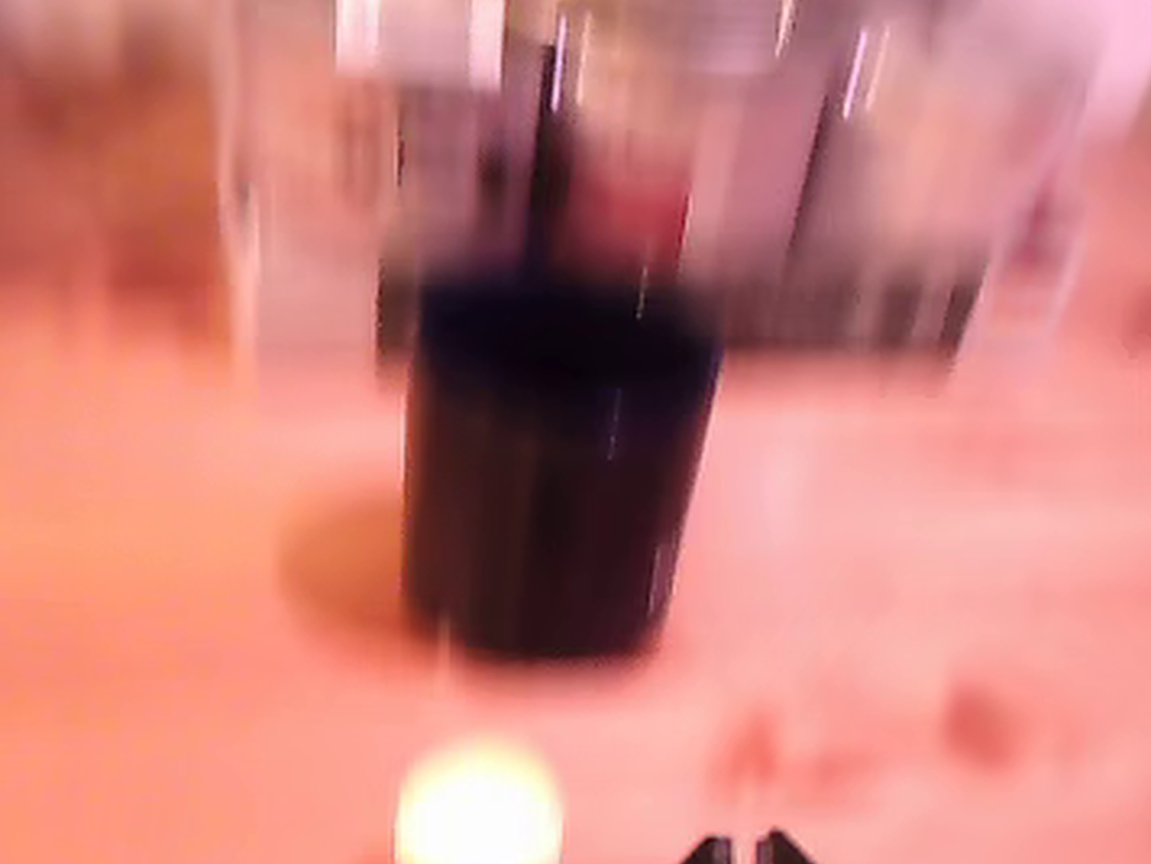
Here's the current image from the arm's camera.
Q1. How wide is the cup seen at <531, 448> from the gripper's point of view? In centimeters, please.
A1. My estimate is 7.5 cm.

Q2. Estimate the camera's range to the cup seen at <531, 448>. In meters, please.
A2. 0.358 m, roughly.

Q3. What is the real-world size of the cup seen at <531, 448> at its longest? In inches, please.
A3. 4.3 in or so.

